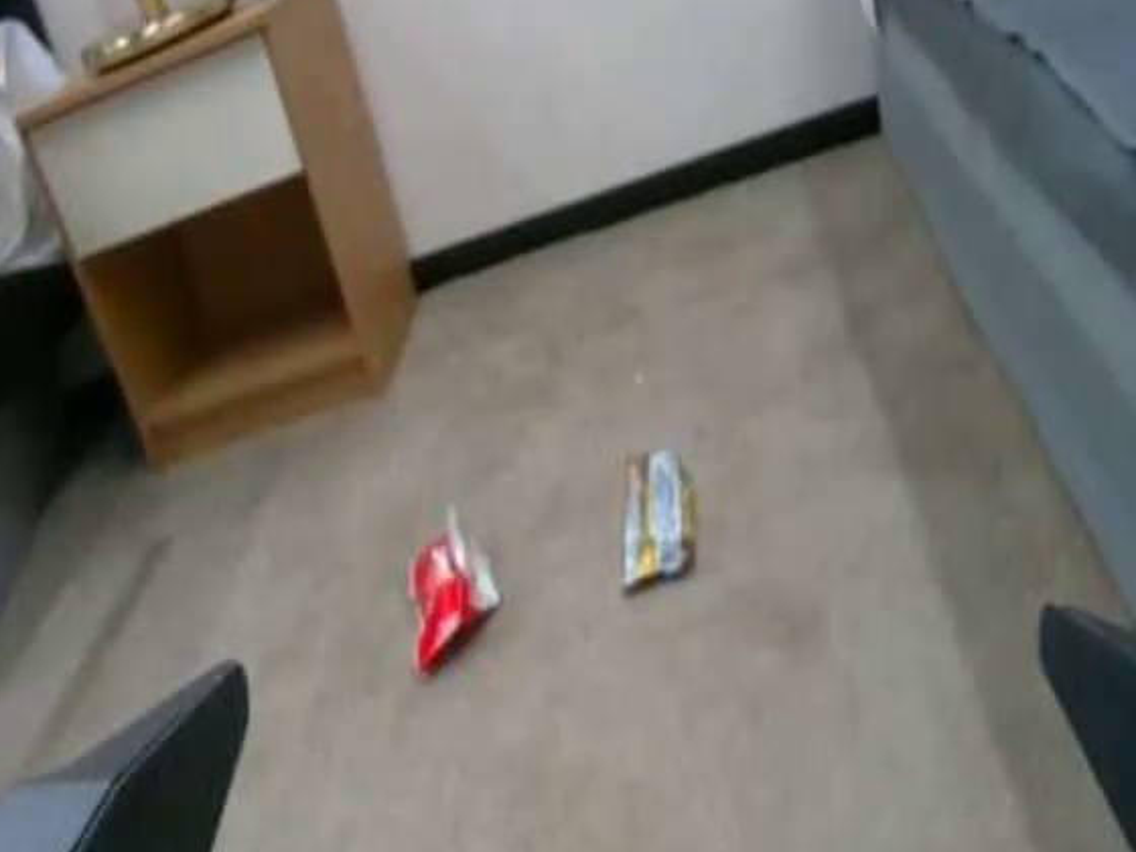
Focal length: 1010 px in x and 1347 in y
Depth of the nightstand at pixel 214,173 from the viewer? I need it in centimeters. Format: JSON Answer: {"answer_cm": 140.4}
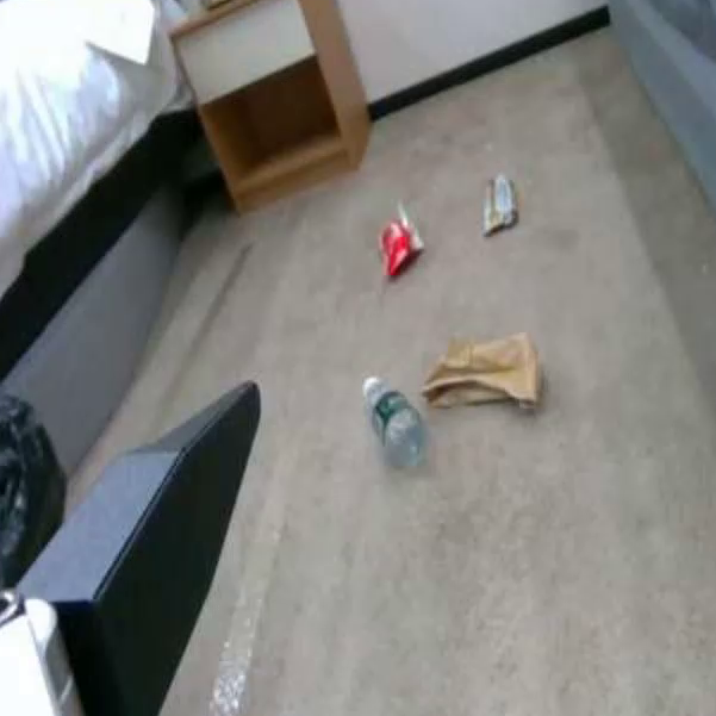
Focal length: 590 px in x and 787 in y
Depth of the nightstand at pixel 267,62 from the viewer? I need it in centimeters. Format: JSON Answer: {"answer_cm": 162.8}
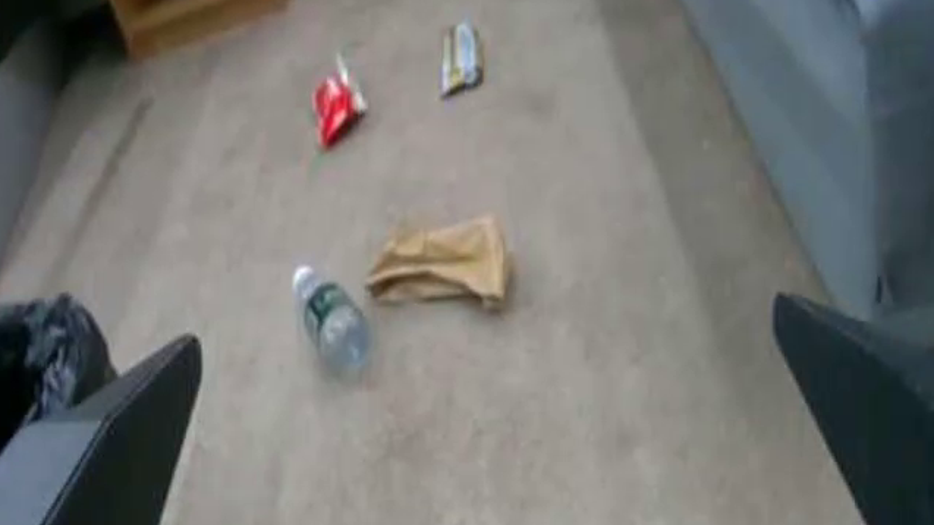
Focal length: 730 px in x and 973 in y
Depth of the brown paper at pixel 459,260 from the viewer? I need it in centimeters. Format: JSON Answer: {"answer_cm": 85.9}
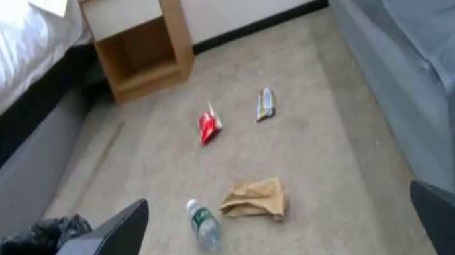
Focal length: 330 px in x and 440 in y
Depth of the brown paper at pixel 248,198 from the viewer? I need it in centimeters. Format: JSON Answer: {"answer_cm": 86.4}
